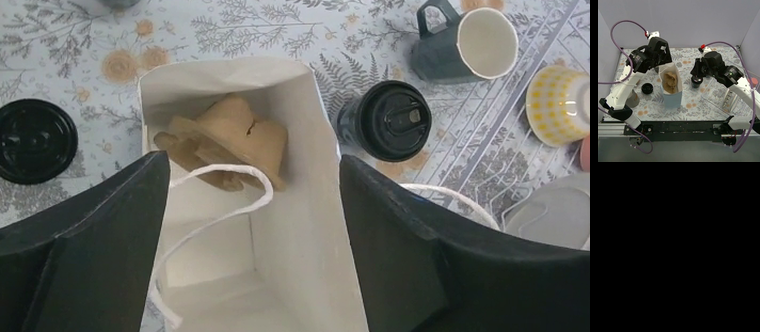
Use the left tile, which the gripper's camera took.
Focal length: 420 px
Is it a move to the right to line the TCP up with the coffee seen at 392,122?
yes

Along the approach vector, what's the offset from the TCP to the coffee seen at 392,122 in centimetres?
approximately 19.9 centimeters

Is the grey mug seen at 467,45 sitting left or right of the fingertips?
right

